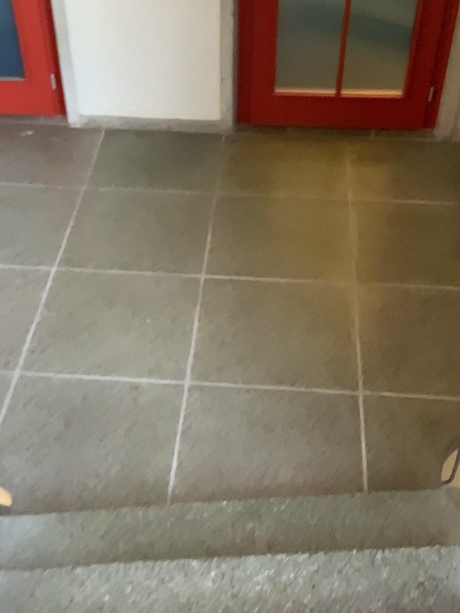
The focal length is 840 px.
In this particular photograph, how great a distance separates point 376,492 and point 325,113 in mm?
2486

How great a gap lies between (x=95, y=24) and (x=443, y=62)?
6.37 feet

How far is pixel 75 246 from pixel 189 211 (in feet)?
2.06

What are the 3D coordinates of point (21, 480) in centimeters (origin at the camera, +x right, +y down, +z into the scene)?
(-78, 65, 315)

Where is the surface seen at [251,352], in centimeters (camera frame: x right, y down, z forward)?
(9, 20, 366)

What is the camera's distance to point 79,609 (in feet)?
7.95

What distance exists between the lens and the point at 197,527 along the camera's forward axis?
285cm

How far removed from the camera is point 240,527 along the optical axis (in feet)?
9.28

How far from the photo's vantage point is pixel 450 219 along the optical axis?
14.3 feet

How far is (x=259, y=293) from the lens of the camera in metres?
3.92

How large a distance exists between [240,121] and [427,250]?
1.42 meters

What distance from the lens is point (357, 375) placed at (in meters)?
3.56

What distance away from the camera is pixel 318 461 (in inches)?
128

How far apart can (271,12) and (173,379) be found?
84.8 inches

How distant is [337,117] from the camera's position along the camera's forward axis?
487 centimetres

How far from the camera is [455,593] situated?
2.52 m

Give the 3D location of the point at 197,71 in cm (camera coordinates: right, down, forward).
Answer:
(-19, -134, 471)

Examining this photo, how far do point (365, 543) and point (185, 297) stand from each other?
5.04 feet
